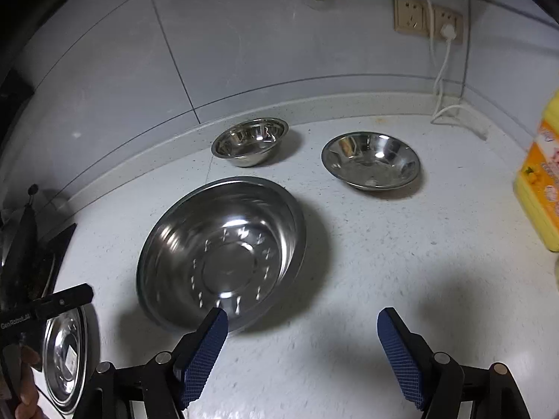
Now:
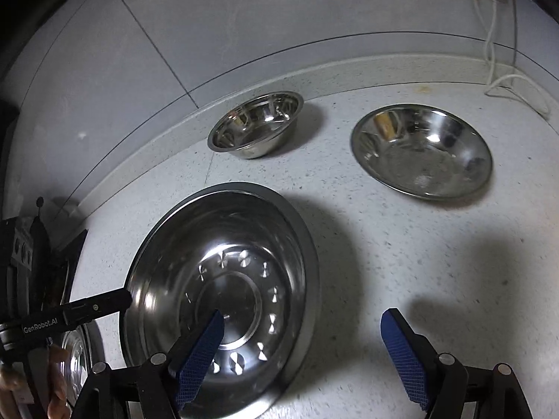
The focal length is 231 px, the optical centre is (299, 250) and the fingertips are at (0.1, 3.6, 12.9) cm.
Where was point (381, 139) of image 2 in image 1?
[343, 155]
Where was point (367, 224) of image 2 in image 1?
[332, 209]
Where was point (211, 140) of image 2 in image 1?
[214, 147]
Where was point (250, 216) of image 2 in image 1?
[253, 201]
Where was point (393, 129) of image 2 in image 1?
[351, 149]
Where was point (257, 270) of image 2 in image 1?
[253, 239]
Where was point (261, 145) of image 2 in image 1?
[255, 157]
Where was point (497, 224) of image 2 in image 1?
[425, 209]
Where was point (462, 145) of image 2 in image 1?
[399, 157]
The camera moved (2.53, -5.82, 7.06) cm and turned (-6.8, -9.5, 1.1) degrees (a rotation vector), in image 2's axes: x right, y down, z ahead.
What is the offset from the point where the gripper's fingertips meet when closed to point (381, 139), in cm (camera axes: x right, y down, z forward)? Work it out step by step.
Match in image 1: (343, 155)
Lens distortion: too large to triangulate
Depth by eye ≈ 18.2 cm
Right of the camera ≈ 7.4 cm
Down from the camera ≈ -10.1 cm
Offset = (right, down, depth) - fingertips = (7.4, -10.1, 18.2) - (0.1, 3.6, 12.9) = (7.3, -13.7, 5.3) cm
Would closing now pinch that exact spot? no
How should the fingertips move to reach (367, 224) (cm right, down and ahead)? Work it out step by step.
Match in image 1: (332, 209)
Lens distortion: small
With the camera's turn undone = (332, 209) rotated by (6.8, 9.5, -1.1) degrees = (373, 177)
Disparity in y = 177 - 224 = -47 px
Pixels from centre = 177 - 250 = -73 px
Depth = (focal length · move down - pixels from centre · move ahead) / disparity = (231 · (-5.82) - (-73) · 7.06) / (-47) = (-1344.42 - (-515.38)) / (-47) = -829.04 / (-47) = 17.6 cm
Right of the camera ≈ 5.4 cm
Down from the camera ≈ -2.1 cm
Offset = (right, down, depth) - fingertips = (5.4, -2.1, 17.6) - (0.1, 3.6, 12.9) = (5.3, -5.7, 4.7) cm
Would closing now pinch that exact spot? no
